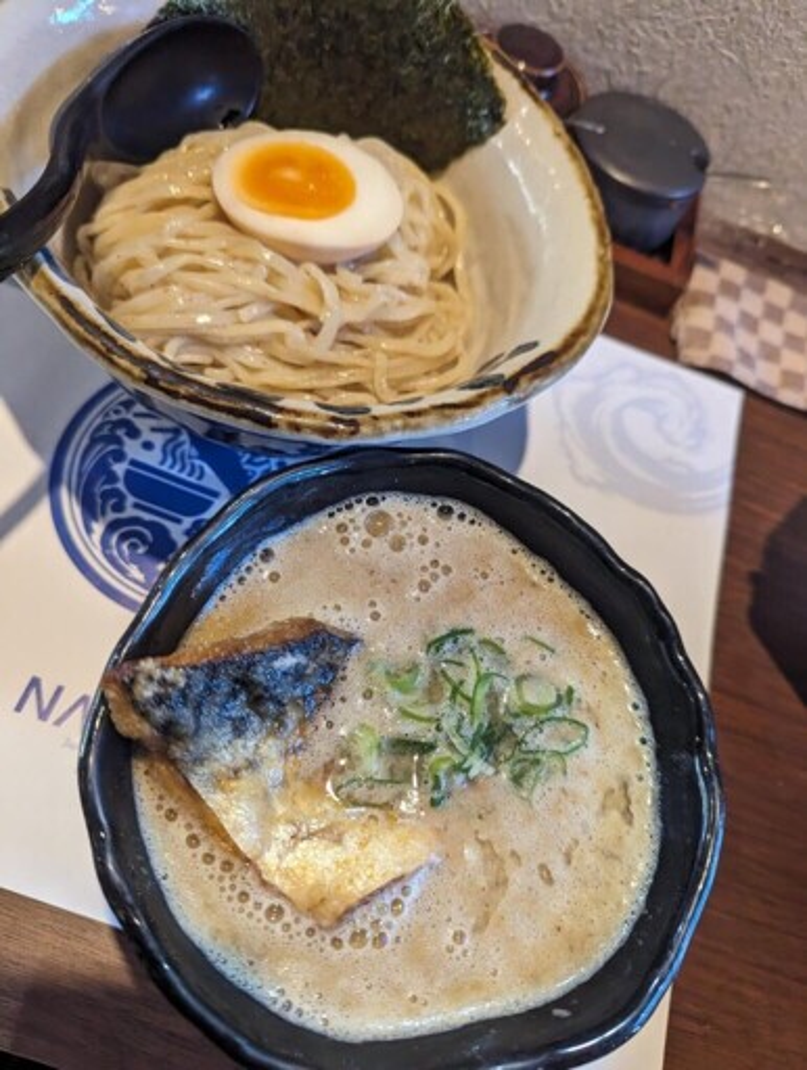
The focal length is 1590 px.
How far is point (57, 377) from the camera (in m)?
0.49
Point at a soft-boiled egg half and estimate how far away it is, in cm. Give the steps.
Position in the image: (308, 195)
Opposite edges: (214, 170), (400, 218)
Size in pixels = √((400 - 214)² + (218 - 170)²) = 192 px
Real size ≈ 6.1 cm
Distance from the camera = focal length × real size / size in pixels = 1590 × 6.1 / 192 = 50.5 cm
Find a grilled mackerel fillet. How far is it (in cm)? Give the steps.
Position in the image: (254, 770)
Opposite edges: (178, 653), (375, 891)
Size in pixels = √((375 - 178)² + (891 - 653)²) = 309 px
Real size ≈ 7.7 cm
Distance from the camera = focal length × real size / size in pixels = 1590 × 7.7 / 309 = 39.6 cm
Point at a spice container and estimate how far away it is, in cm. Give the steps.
Position in the image: (640, 164)
Opposite edges: (613, 92), (670, 237)
Size in pixels = √((670 - 613)² + (237 - 92)²) = 156 px
Real size ≈ 5.7 cm
Distance from the camera = focal length × real size / size in pixels = 1590 × 5.7 / 156 = 58.1 cm
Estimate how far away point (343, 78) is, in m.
0.53
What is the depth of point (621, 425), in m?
0.54
